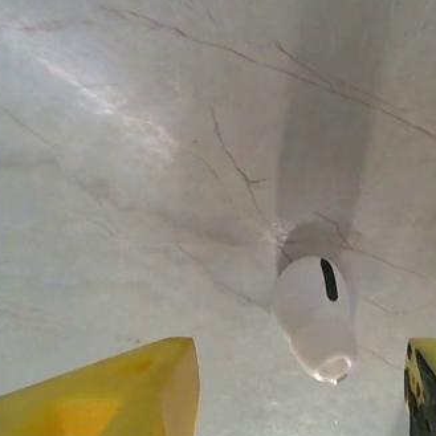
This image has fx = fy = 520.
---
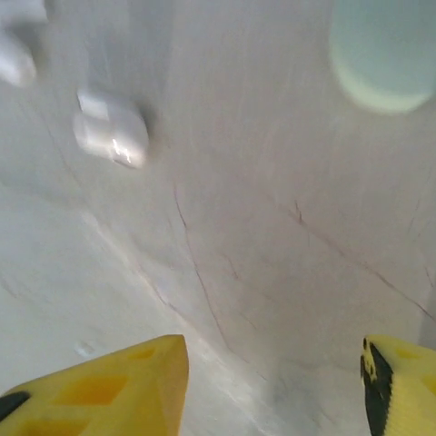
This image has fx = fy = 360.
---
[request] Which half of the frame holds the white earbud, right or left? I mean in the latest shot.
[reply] left
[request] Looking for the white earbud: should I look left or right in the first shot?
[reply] right
